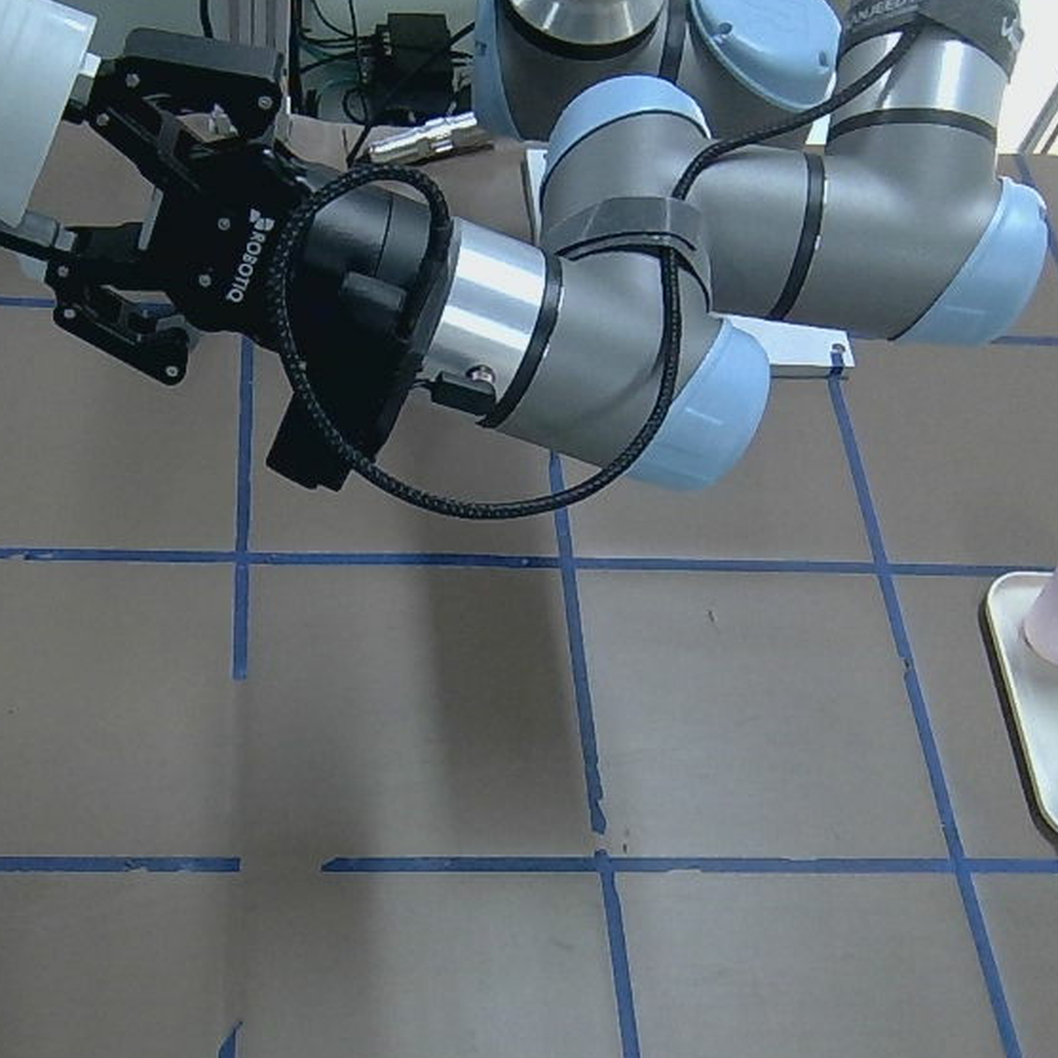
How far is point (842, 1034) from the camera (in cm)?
81.6
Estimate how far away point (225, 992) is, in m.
0.808
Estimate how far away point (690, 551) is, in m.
0.989
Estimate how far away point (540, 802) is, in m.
0.883
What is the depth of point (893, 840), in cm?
87.9
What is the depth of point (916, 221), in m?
0.581
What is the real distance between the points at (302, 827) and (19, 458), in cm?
37.0
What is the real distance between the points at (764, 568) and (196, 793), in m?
0.455
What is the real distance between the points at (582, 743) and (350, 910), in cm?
20.2
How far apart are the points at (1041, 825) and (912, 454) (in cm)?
31.4
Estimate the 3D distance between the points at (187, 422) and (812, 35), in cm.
52.5
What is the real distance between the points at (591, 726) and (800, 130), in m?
0.471
